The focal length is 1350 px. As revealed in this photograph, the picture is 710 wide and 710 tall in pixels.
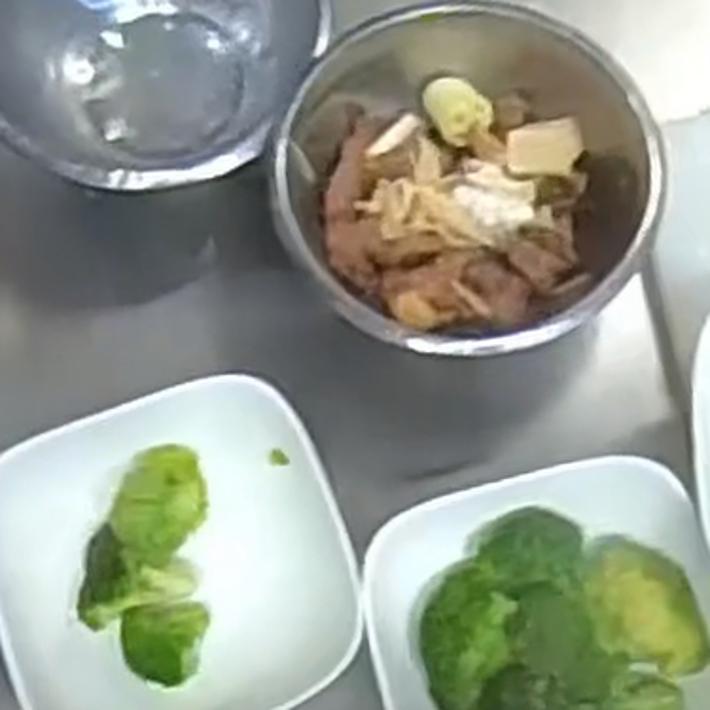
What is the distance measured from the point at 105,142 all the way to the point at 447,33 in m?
0.176

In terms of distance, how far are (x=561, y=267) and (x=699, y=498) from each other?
0.132 m

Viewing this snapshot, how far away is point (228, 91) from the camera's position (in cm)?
68.6

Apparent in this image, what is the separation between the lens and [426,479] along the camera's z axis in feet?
2.100

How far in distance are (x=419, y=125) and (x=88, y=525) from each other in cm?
24.1

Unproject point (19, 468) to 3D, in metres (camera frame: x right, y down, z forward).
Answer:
(-0.142, 0.048, 0.573)

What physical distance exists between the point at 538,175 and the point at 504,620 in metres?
0.208

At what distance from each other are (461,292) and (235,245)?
11.6 centimetres

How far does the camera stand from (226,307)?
65.9 centimetres

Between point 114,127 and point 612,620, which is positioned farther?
point 114,127

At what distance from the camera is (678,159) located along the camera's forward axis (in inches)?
25.05

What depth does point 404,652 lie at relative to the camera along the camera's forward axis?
1.846 feet

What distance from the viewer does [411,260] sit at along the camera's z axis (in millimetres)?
623

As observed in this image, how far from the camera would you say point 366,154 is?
0.632 meters

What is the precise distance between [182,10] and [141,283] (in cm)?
14.5

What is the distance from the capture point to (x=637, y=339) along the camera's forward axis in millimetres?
641

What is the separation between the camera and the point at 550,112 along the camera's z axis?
2.164 ft

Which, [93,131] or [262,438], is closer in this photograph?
[262,438]

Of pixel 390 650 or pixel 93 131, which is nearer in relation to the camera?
pixel 390 650

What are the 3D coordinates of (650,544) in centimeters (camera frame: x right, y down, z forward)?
(13.0, 8.3, 58.7)

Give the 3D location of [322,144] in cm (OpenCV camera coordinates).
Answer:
(-1.5, -9.8, 64.3)
